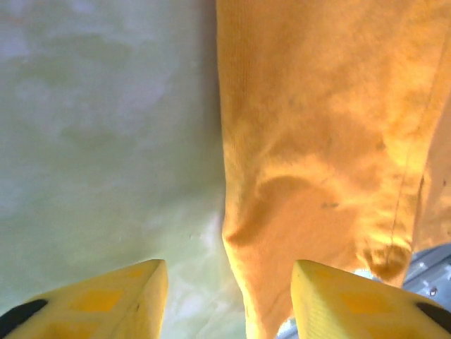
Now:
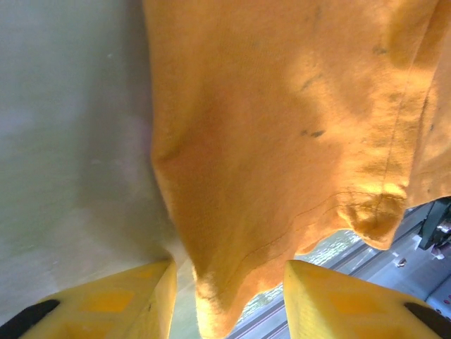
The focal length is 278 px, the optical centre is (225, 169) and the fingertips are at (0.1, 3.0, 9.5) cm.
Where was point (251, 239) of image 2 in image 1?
[286, 280]
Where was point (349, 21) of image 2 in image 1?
[354, 138]
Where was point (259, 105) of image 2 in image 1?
[290, 196]
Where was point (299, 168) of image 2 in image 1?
[322, 228]
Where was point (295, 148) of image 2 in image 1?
[318, 216]
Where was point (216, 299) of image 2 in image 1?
[260, 322]
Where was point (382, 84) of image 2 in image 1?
[386, 166]
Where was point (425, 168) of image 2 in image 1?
[443, 214]
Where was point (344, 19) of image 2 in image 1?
[350, 138]
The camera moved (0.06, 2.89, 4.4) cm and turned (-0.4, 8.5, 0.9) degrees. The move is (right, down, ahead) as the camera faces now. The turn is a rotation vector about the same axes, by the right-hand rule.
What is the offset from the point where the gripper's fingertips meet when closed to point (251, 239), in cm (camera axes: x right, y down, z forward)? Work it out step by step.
Match in image 1: (286, 280)
Lens distortion: small
Corrected for the turn = (286, 280) rotated by (0.4, -8.5, -0.9) degrees = (245, 275)
Parallax in y = 275 − 239 = 36 px
Pixels from centre = 275 − 169 = 106 px
Depth = (focal length × move down − pixels from centre × move ahead) ÷ parallax = (278 × 2.89 − 106 × 4.4) ÷ 36 = (803.42 − 466.4) ÷ 36 = 337.02 ÷ 36 = 9.4 cm
Right of the camera = (x − centre x) × depth ÷ focal length = (251 − 225) × 9.4 ÷ 278 = 0.9 cm
Down from the camera = (y − centre y) × depth ÷ focal length = (239 − 169) × 9.4 ÷ 278 = 2.4 cm
Offset = (right, down, depth) − fingertips = (0.9, 2.4, 9.4) − (0.1, 3.0, 9.5) = (0.8, -0.6, -0.1) cm
Between the fingers? yes
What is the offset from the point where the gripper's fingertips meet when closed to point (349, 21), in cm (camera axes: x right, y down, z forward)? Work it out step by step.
Match in image 1: (354, 138)
Lens distortion: small
Corrected for the turn = (354, 138) rotated by (0.4, -8.5, -0.9) degrees = (306, 136)
Parallax in y = 136 − 21 = 115 px
Pixels from centre = 136 − 169 = -33 px
Depth = (focal length × move down − pixels from centre × move ahead) ÷ parallax = (278 × 2.89 − (-33) × 4.4) ÷ 115 = (803.42 − (-145.2)) ÷ 115 = 948.62 ÷ 115 = 8.2 cm
Right of the camera = (x − centre x) × depth ÷ focal length = (349 − 225) × 8.2 ÷ 278 = 3.7 cm
Down from the camera = (y − centre y) × depth ÷ focal length = (21 − 169) × 8.2 ÷ 278 = -4.4 cm
Offset = (right, down, depth) − fingertips = (3.7, -4.4, 8.2) − (0.1, 3.0, 9.5) = (3.6, -7.4, -1.3) cm
Between the fingers? no
